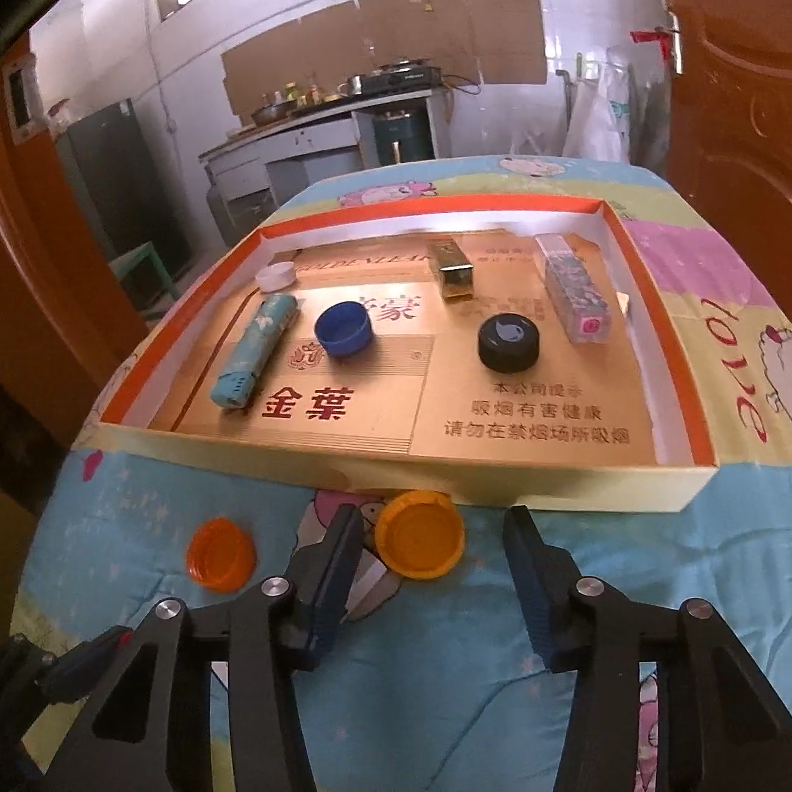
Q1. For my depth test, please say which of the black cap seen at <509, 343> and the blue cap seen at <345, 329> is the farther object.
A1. The blue cap

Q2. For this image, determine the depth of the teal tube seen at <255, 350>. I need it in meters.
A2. Roughly 0.193 meters

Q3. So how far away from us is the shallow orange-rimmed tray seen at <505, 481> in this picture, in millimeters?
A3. Roughly 116 millimeters

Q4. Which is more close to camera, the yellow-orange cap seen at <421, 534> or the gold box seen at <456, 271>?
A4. The yellow-orange cap

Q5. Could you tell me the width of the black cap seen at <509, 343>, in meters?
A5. Roughly 0.028 meters

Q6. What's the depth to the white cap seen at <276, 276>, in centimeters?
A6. Roughly 24.0 centimeters

